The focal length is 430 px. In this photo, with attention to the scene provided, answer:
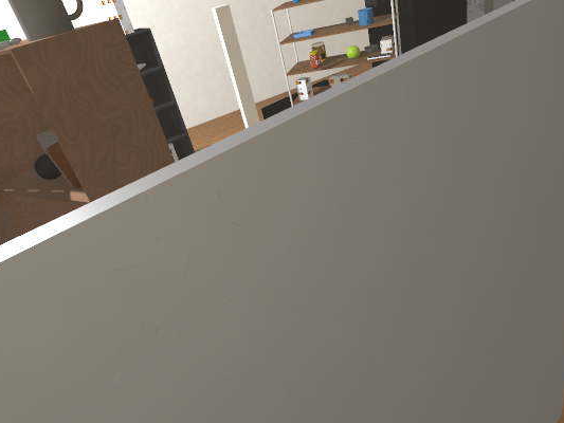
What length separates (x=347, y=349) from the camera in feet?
1.311

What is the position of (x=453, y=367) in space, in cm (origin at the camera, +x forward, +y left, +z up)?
(57.1, -23.3, -21.2)

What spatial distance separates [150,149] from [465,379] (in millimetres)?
724

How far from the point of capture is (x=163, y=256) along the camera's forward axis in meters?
0.253

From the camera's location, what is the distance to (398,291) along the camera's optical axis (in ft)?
1.405

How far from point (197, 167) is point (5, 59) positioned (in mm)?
1035

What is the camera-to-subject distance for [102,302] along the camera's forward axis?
237 mm

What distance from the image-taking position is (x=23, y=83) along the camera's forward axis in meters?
1.063

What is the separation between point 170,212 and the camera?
24.8cm

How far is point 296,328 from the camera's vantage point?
345 millimetres

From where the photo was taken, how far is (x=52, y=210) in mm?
1147

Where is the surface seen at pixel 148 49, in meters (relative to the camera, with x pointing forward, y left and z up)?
(2.564, 0.788, 0.960)

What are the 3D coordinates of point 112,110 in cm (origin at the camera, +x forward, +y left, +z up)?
(82.7, 32.3, 19.3)

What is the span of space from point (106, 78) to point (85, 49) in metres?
0.060

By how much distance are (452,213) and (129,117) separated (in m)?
0.660

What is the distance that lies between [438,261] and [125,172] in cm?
64.2

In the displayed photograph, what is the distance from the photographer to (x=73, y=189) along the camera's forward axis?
89.3cm
